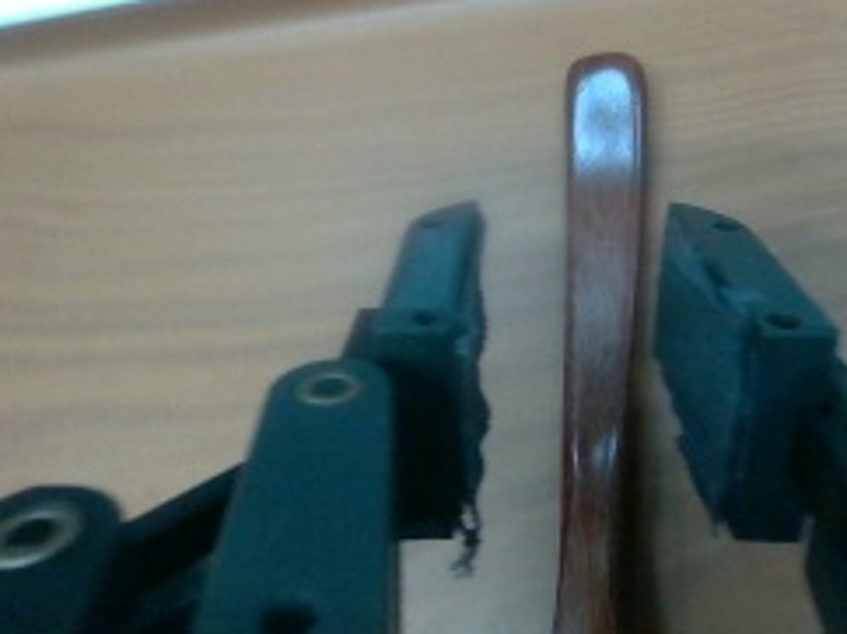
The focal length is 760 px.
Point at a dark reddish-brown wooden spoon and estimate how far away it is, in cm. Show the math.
Position in the image: (600, 324)
Edges: (563, 353), (636, 355)
Span in the image = sqrt((636 - 563)^2 + (355 - 353)^2) = 73 px
True span ≈ 1.3 cm
Depth = focal length * true span / span in the image = 760 * 1.3 / 73 = 13.5 cm
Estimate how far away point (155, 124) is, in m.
0.198
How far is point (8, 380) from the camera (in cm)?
17.8
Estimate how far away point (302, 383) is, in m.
0.072
